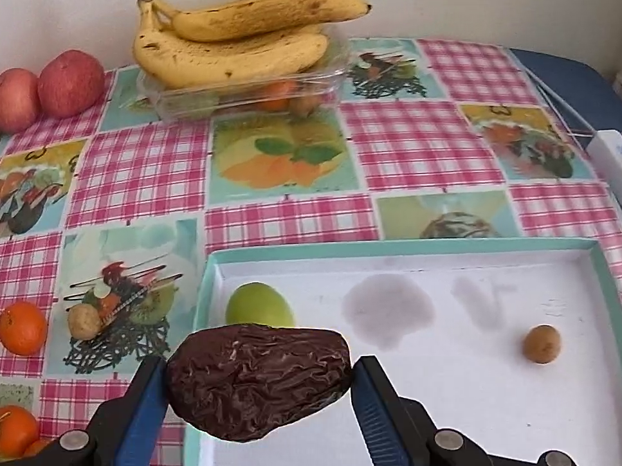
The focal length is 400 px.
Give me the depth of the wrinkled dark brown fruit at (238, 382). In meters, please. ~0.10 m.
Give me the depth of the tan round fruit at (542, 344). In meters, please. ~0.19 m.
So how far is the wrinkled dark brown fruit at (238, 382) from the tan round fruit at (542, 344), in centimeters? ~20 cm.
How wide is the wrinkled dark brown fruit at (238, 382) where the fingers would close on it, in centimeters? ~3 cm.
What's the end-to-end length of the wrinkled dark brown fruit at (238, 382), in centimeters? ~5 cm.
